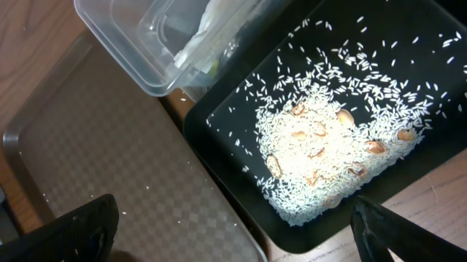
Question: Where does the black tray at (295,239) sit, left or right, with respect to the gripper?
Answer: Right

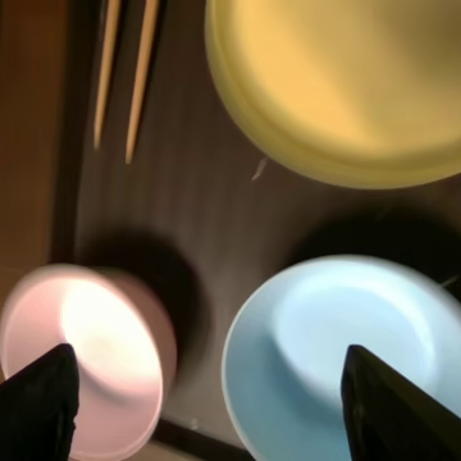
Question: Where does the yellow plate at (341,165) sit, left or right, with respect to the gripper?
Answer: Right

